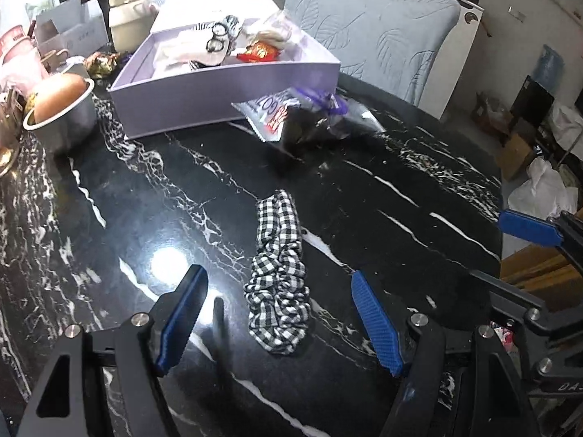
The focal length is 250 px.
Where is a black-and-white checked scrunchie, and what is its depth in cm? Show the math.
Location: (278, 273)
Edges: (251, 276), (305, 269)
Size in pixels = √((305 - 251)² + (276 - 269)²) = 54 px
Physical size ≈ 2.8 cm
Depth = focal length · physical size / size in pixels = 250 · 2.8 / 54 = 13.0 cm
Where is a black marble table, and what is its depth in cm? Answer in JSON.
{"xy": [155, 212], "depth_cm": 16.9}
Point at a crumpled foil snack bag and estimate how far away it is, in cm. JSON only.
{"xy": [307, 118], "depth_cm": 19.0}
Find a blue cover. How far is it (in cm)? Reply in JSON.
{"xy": [368, 24], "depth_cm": 44.9}
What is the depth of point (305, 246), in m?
0.160
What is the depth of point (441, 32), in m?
0.359
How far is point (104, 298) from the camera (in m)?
0.126
